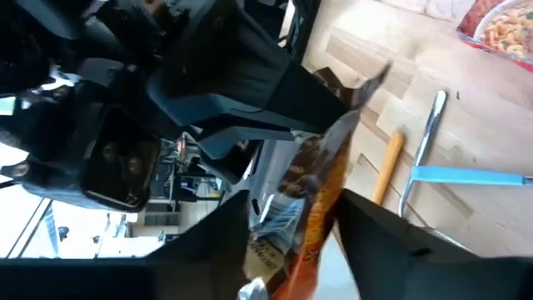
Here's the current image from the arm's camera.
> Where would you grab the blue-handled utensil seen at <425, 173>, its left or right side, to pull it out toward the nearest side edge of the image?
right
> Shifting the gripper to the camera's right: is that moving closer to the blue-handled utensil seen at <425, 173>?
yes
